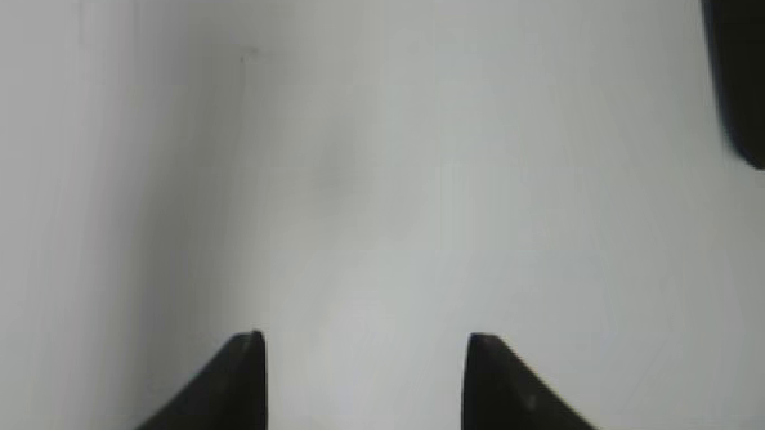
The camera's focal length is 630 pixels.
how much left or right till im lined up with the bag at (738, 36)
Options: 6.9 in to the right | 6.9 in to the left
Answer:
6.9 in to the right
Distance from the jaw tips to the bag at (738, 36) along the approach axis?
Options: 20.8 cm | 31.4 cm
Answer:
20.8 cm
